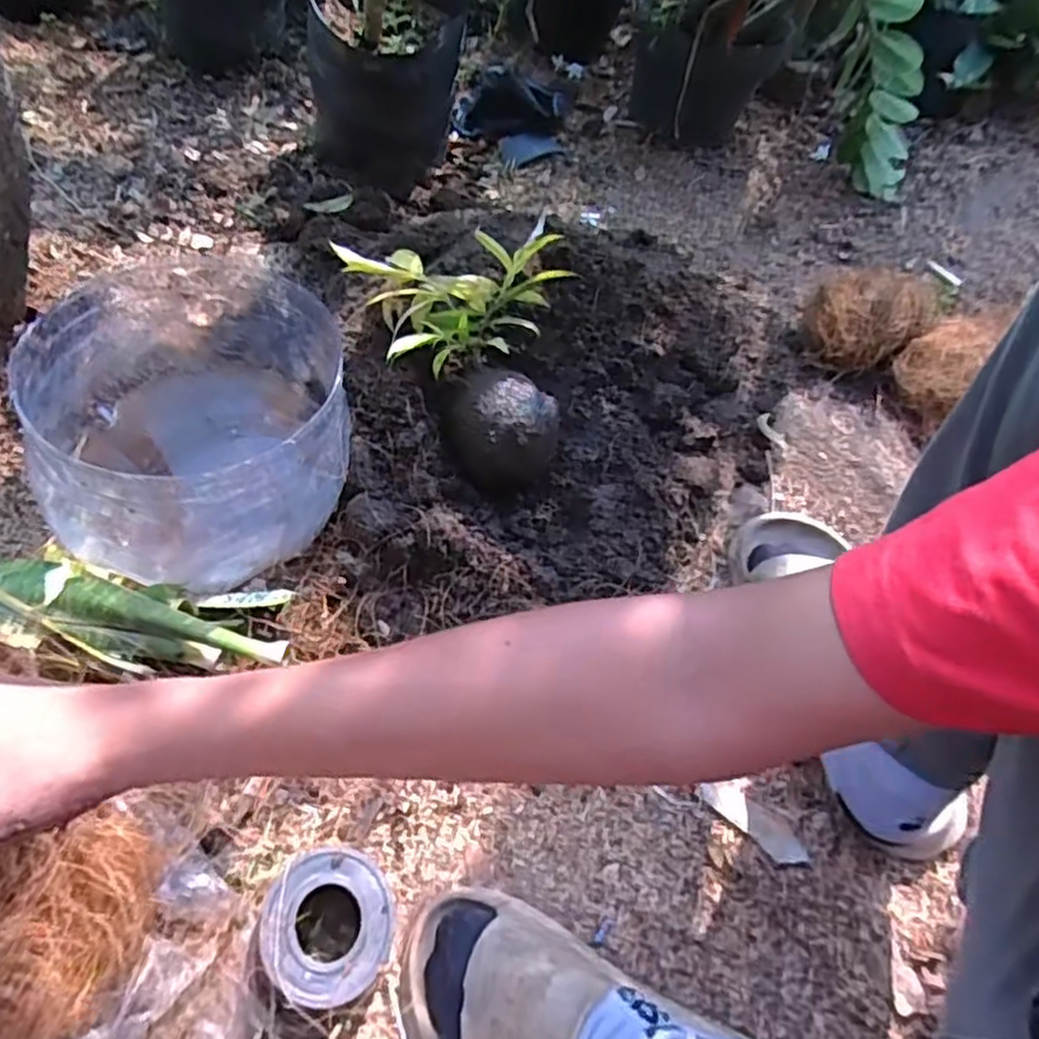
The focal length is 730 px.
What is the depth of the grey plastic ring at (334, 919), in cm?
47.2
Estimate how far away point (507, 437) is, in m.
0.628
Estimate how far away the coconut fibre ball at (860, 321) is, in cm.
75.2
